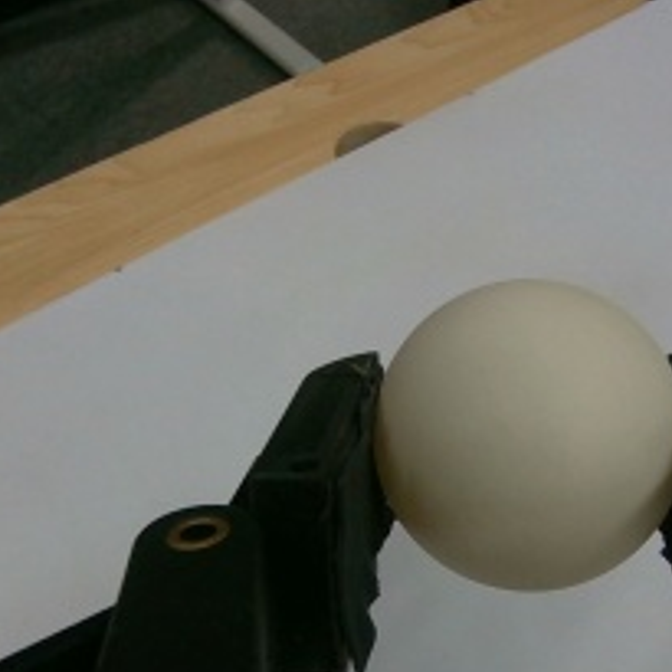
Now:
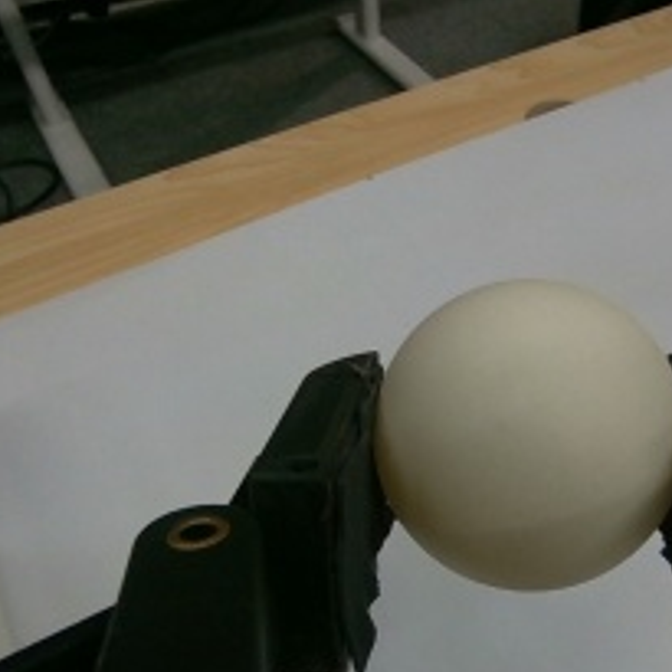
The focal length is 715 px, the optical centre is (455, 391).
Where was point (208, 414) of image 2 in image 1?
out of view
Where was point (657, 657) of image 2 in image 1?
out of view
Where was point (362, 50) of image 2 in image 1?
[218, 15]
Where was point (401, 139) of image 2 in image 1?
[180, 194]
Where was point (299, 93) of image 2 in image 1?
[151, 68]
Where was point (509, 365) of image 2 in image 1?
moved
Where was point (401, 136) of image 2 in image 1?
[180, 190]
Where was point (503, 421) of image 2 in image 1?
moved
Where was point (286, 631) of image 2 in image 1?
on the gripper
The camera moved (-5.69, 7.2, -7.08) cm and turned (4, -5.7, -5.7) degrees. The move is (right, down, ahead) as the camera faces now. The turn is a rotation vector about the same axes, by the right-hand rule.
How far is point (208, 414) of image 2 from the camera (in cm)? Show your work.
Match in image 1: out of view, so can't triangulate
Estimated depth ≈ 27.3 cm
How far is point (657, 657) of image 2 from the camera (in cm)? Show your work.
Match in image 1: out of view, so can't triangulate
Estimated depth ≈ 21.9 cm
